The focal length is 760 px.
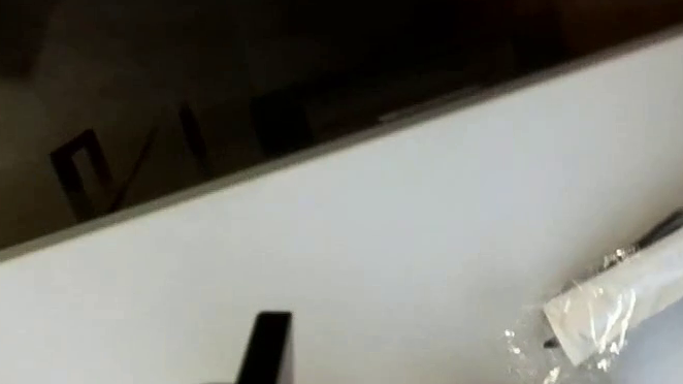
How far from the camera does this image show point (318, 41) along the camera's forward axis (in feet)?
4.117

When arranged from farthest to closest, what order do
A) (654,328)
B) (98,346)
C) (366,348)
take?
1. (654,328)
2. (366,348)
3. (98,346)

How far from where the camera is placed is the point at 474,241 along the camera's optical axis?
0.410 meters

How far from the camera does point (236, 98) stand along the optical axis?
125.4cm

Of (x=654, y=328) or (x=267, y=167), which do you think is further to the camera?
(x=654, y=328)

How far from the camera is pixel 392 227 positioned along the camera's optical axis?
39.9 centimetres

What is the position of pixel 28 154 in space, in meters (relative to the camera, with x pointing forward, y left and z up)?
(1.207, 0.491, 0.057)

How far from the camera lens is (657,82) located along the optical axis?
0.416 meters

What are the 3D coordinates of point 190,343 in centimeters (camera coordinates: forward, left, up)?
(38.8, 7.8, -7.9)

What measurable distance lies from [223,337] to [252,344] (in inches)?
10.24

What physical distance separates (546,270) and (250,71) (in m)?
0.897

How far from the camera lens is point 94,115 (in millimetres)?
1215

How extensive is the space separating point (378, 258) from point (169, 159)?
0.786ft

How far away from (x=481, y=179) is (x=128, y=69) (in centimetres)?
92.2

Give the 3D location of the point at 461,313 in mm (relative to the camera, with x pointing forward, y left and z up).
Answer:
(416, -67, -68)

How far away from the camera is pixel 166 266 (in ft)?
1.242

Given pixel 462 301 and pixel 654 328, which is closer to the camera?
pixel 462 301

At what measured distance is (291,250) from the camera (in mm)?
390

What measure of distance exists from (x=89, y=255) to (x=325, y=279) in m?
0.119

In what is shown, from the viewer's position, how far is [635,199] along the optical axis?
16.77 inches

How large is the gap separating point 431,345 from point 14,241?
0.249 metres

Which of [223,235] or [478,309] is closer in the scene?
[223,235]

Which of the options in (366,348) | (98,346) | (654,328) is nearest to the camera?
(98,346)
